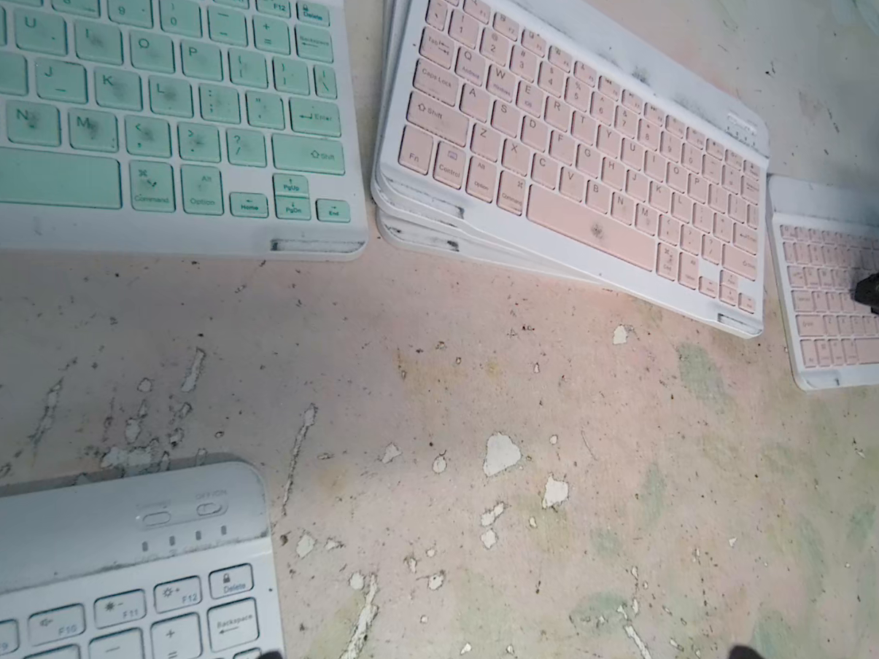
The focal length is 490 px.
> how long the skewed pink keyboard at (528, 133) in real life
a) 23.0 cm
b) 13.3 cm
a
> For my depth test, please say which of the green keypad at (153, 187) and the skewed pink keyboard at (528, 133) is the farther object.
a) the skewed pink keyboard
b) the green keypad
a
